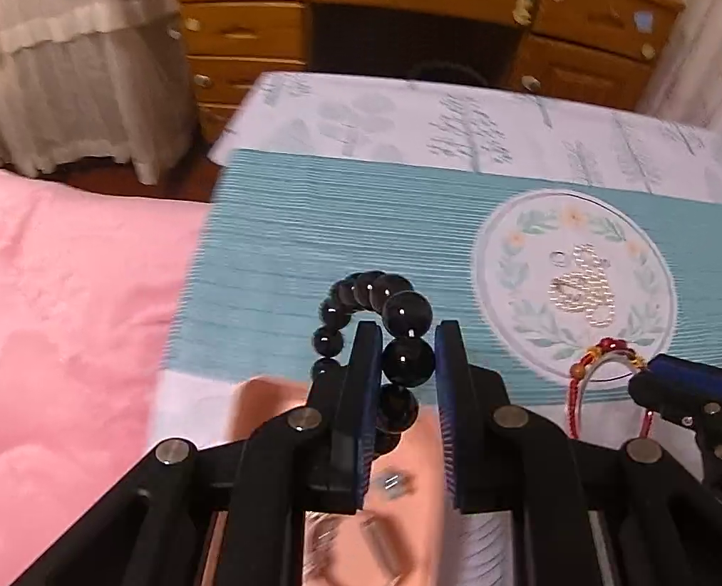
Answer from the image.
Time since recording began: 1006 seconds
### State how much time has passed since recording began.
1006 seconds have passed since recording began.

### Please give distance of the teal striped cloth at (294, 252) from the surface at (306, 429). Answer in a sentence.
They're about 28.6 centimeters apart.

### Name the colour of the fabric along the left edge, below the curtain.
Pink

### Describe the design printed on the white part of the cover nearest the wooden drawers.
Trees and plants

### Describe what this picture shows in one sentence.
A black gripper holds a beaded bracelet above a cloth-covered surface with a pink tray and other jewelry, with wooden drawers in the background.

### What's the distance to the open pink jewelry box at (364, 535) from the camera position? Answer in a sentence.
Its depth is about 25.0 centimeters.

